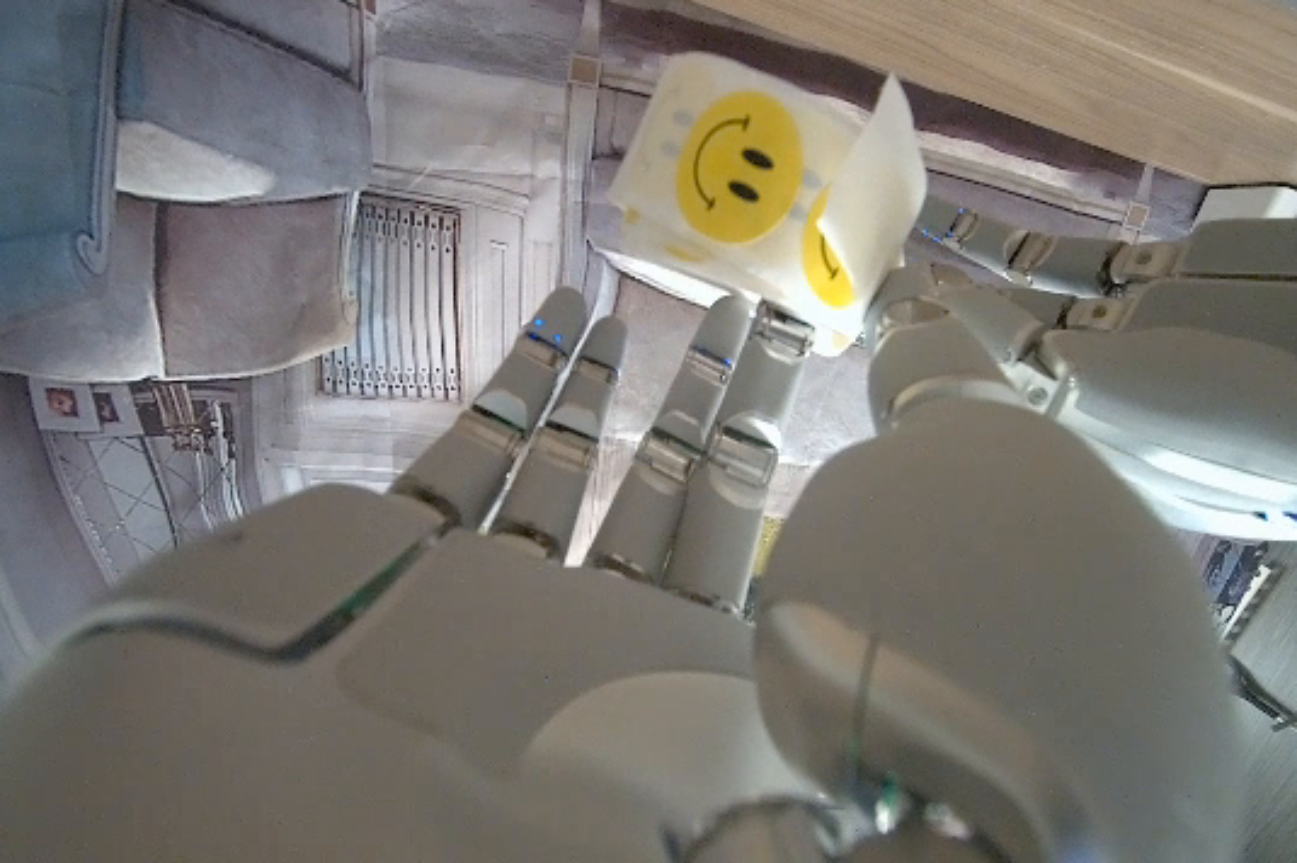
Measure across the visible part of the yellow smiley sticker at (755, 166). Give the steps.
Actual size ≈ 2.7 cm
Edge pixels: (677, 166), (801, 166)
Size in pixels = 801 - 677 = 124 px
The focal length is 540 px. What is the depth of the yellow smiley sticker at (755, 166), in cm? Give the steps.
Depth = focal length × actual size / size in pixels = 540 × 2.7 / 124 = 11.8 cm
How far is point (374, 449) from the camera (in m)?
0.587
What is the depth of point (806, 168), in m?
0.117
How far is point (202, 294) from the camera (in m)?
0.512
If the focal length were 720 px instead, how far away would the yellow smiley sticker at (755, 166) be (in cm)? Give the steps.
Depth = focal length × actual size / size in pixels = 720 × 2.7 / 124 = 15.7 cm
